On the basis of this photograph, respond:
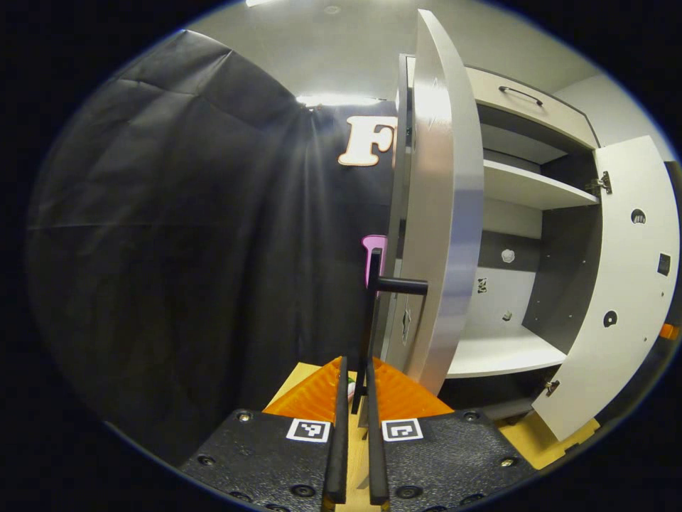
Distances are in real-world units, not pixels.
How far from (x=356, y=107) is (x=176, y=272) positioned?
1162 mm

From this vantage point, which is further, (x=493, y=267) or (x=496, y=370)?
(x=493, y=267)

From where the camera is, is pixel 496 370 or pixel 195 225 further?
pixel 195 225

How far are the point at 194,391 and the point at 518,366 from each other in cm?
85.5

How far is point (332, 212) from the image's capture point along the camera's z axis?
0.99 m

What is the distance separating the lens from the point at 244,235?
68.8cm

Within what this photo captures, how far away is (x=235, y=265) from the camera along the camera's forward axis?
65.7 centimetres

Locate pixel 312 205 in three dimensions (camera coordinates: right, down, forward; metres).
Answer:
(-0.130, -0.261, 1.004)

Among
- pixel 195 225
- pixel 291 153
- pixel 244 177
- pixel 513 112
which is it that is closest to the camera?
pixel 513 112

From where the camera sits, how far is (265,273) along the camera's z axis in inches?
33.48

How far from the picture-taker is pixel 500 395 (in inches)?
16.15

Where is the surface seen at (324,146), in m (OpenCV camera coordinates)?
(-0.091, -0.608, 0.993)

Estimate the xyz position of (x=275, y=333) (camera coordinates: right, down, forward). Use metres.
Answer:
(-0.284, 0.368, 0.887)

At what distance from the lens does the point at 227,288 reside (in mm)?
625

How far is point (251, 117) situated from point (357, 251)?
74.0 cm

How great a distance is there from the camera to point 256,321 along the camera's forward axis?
2.677 feet

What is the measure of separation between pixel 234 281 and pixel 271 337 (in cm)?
36.6

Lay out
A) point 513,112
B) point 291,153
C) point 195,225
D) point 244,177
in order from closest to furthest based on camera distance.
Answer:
1. point 513,112
2. point 195,225
3. point 244,177
4. point 291,153

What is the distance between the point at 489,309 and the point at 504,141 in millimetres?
574

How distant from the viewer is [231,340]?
2.112 feet

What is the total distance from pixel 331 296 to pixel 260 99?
0.97 metres

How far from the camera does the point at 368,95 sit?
94.7cm
